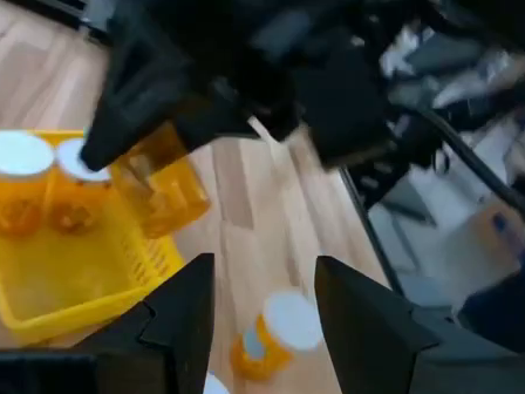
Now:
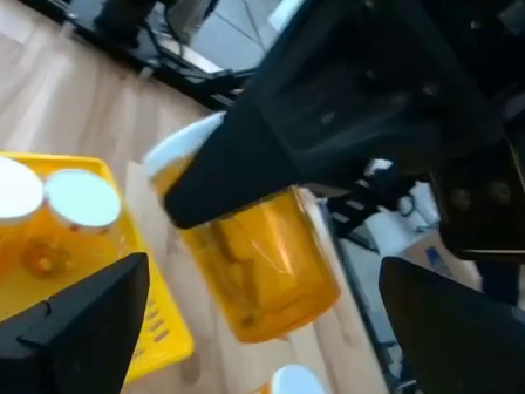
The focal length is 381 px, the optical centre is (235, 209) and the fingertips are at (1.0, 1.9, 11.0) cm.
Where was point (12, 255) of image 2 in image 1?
[40, 215]
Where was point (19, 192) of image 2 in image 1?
[33, 155]
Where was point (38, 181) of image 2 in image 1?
[49, 147]
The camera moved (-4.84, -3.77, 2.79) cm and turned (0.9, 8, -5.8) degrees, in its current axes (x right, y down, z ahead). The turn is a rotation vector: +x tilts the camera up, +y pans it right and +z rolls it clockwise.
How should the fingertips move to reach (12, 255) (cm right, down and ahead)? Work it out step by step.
In image 1: (40, 215)
Lens distortion: small
Without the rotation = (40, 215) rotated by (-0.9, -8, 5.8) degrees = (-33, 197)
Shift in y = 197 - 255 = -58 px
Pixels from centre = 197 - 209 = -12 px
Depth = (focal length * move down - pixels from centre * move ahead) / shift = (381 * (-3.77) - (-12) * 2.79) / (-58) = (-1436.37 - (-33.48)) / (-58) = -1402.89 / (-58) = 24.2 cm
Right of the camera: about -14.3 cm
Down from the camera: about 2.9 cm
From the fingertips = (right, down, depth) - fingertips = (-14.3, 2.9, 24.2) - (1.0, 1.9, 11.0) = (-15.3, 1.0, 13.2) cm
Between the fingers? no
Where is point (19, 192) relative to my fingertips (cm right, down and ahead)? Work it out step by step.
In image 1: (33, 155)
Lens distortion: small
Without the rotation = (33, 155) rotated by (-0.9, -8, 5.8) degrees = (-33, 132)
Shift in y = 132 - 192 = -60 px
Pixels from centre = 132 - 209 = -77 px
Depth = (focal length * move down - pixels from centre * move ahead) / shift = (381 * (-3.77) - (-77) * 2.79) / (-60) = (-1436.37 - (-214.83)) / (-60) = -1221.54 / (-60) = 20.4 cm
Right of the camera = (x - centre x) * depth / focal length = (19 - 235) * 20.4 / 381 = -11.6 cm
Down from the camera = (y - centre y) * depth / focal length = (192 - 209) * 20.4 / 381 = -0.9 cm
From the fingertips = (right, down, depth) - fingertips = (-11.6, -0.9, 20.4) - (1.0, 1.9, 11.0) = (-12.6, -2.8, 9.4) cm
Between the fingers? no
